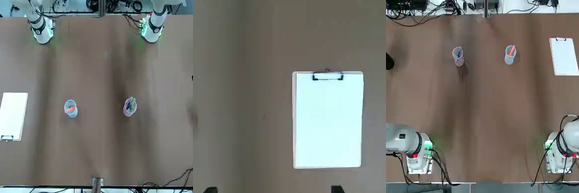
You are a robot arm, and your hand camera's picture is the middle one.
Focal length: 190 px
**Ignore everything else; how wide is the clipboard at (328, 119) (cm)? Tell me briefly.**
About 22.1 centimeters, judging by the image.

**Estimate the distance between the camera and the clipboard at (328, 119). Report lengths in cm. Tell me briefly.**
The clipboard at (328, 119) sits about 61.0 centimeters away.

